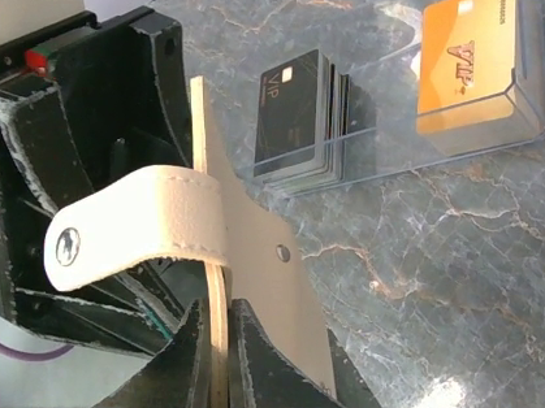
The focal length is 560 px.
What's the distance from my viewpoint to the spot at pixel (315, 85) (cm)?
40 centimeters.

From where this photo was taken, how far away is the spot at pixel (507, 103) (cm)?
31 centimeters.

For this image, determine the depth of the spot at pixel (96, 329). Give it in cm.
21 centimeters.

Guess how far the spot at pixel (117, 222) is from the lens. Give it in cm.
12 centimeters.

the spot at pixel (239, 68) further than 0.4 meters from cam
Yes.

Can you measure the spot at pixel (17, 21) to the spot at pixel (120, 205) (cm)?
9 centimeters.

